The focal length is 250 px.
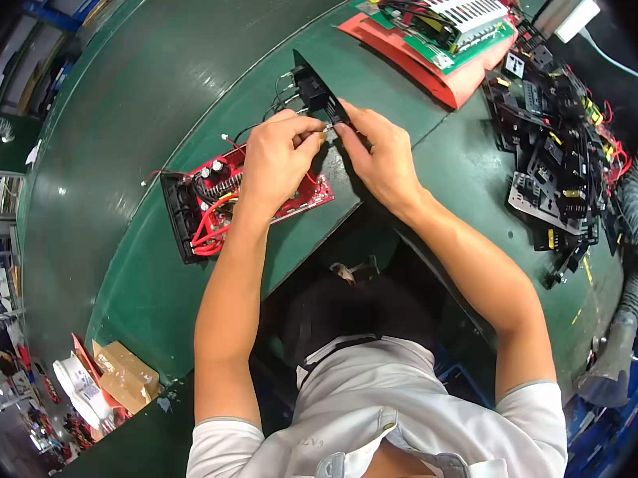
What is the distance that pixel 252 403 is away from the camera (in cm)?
25.9

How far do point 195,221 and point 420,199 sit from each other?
29.4cm

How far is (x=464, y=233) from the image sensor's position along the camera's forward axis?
243 mm

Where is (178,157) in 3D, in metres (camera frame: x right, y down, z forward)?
(-0.231, -0.137, 0.340)

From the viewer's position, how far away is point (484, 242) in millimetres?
244

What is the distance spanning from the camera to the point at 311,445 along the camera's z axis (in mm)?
178

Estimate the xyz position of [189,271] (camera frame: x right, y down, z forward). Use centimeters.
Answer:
(-20.6, 5.1, 34.9)

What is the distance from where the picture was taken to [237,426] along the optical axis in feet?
0.645

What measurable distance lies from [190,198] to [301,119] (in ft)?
0.644

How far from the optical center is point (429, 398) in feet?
0.721

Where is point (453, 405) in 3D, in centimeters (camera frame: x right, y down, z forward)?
(15.7, 19.0, 20.0)

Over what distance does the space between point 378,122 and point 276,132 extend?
0.342 feet

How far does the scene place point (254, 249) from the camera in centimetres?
25.6

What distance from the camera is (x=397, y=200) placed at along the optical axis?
0.254 m

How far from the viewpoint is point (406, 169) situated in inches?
9.47

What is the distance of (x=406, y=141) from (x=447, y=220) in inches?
3.85
